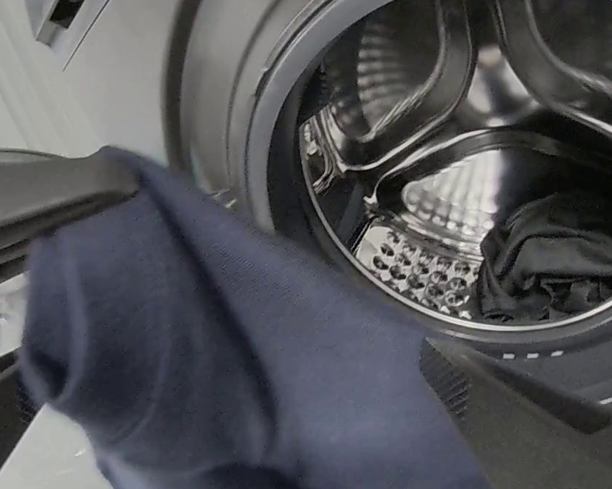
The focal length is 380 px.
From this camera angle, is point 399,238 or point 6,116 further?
point 6,116

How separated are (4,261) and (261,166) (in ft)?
0.590

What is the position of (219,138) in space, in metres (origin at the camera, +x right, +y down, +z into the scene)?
(-0.062, -0.076, 0.264)

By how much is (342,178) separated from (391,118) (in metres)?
0.125

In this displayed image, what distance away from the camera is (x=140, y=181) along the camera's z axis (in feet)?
0.316

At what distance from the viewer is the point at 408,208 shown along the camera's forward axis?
0.577 m

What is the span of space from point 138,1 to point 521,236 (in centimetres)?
40.0

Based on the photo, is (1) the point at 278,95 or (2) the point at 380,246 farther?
(2) the point at 380,246

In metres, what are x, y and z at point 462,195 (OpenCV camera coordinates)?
(0.217, -0.060, 0.519)

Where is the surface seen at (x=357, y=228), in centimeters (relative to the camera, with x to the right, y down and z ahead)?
(7.5, -2.3, 56.4)

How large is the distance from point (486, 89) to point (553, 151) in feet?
0.367

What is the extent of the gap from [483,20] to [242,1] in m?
0.309

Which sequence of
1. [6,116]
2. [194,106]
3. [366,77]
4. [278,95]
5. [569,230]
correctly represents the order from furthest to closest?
[6,116]
[366,77]
[569,230]
[194,106]
[278,95]

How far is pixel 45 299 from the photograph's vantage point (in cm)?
7.8

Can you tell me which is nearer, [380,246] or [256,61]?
[256,61]

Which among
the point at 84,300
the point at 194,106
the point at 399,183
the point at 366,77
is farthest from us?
the point at 399,183

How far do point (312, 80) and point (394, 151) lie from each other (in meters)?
0.306

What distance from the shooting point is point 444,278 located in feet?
1.682

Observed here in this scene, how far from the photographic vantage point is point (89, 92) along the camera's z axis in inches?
11.51

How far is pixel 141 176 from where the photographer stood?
0.097 metres

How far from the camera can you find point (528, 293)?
36.8 cm

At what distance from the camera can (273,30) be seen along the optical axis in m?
0.193

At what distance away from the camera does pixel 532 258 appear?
13.83 inches
